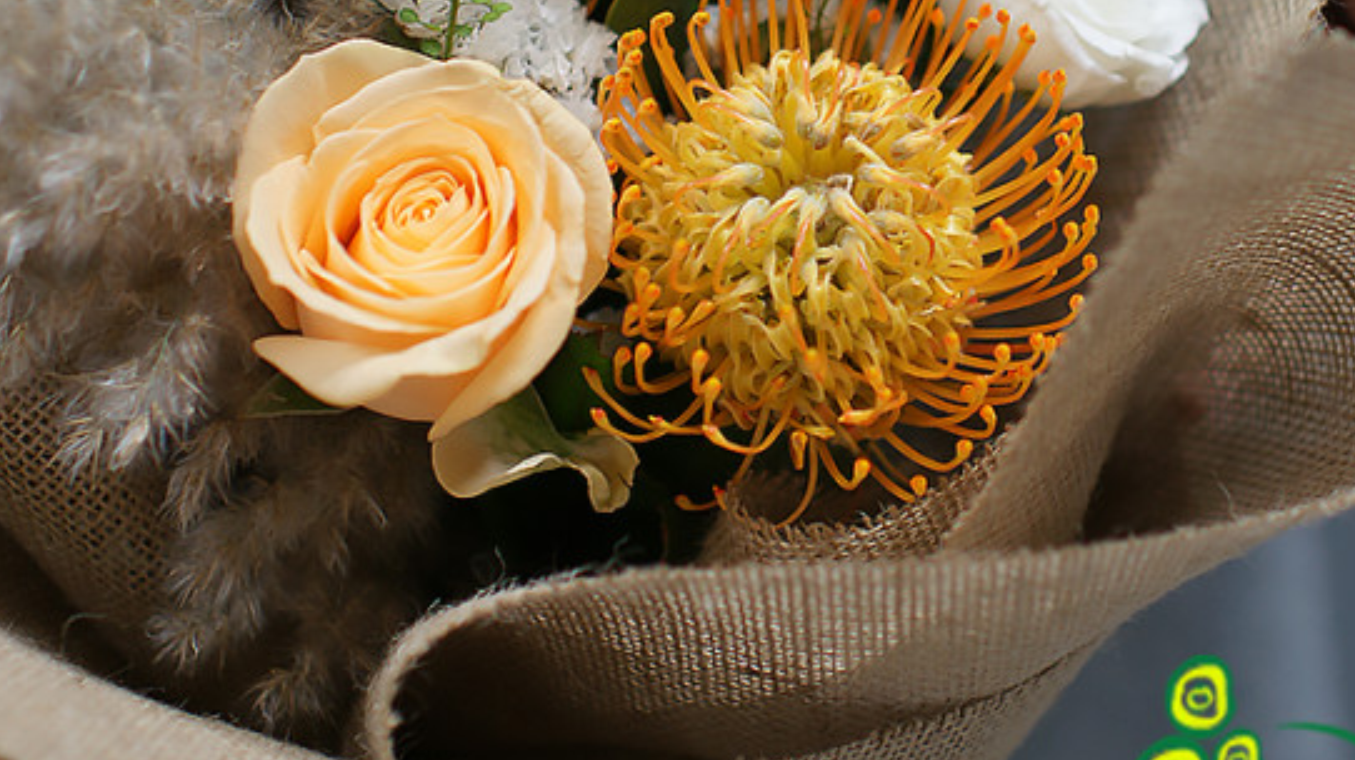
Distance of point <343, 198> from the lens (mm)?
321 mm
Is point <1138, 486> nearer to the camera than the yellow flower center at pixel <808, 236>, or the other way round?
The yellow flower center at pixel <808, 236>
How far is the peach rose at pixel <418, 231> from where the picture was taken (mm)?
322 mm
